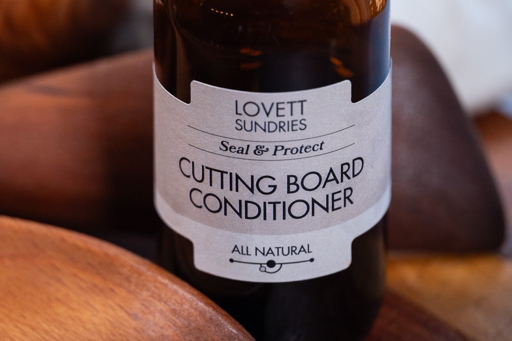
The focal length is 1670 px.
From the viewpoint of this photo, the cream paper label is 348 millimeters away.
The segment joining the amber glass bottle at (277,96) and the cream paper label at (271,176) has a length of 18 millimeters.
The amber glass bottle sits 341 millimeters from the camera.
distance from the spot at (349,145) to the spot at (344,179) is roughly 8 millimeters
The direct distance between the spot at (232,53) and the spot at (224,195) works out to 31 millimeters.
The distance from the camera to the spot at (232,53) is 342 millimeters.
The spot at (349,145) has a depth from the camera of 350 millimeters.
